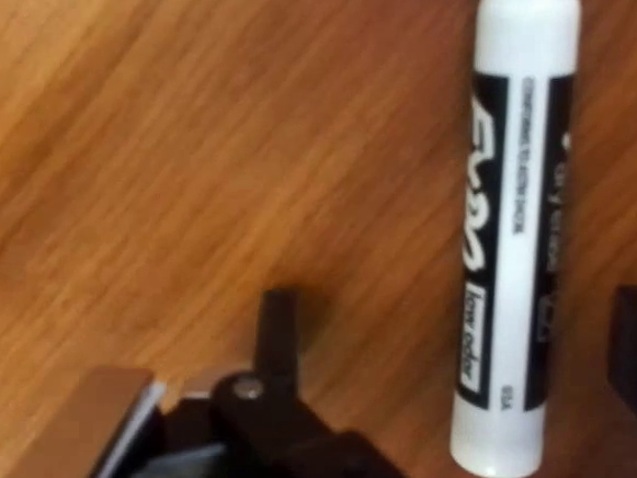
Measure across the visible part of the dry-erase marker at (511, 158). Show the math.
Actual size ≈ 1.6 cm
Edge pixels: (468, 156), (566, 162)
Size in the image = √((566 − 468)² + (162 − 156)²) = 98 px
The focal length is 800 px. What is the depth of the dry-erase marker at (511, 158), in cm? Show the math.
Depth = focal length × actual size ÷ size in the image = 800 × 1.6 ÷ 98 = 13.1 cm
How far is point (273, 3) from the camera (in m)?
0.141
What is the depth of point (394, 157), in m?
0.149
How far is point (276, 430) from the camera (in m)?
0.108
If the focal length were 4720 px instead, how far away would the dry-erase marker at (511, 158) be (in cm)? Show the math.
Depth = focal length × actual size ÷ size in the image = 4720 × 1.6 ÷ 98 = 77.1 cm
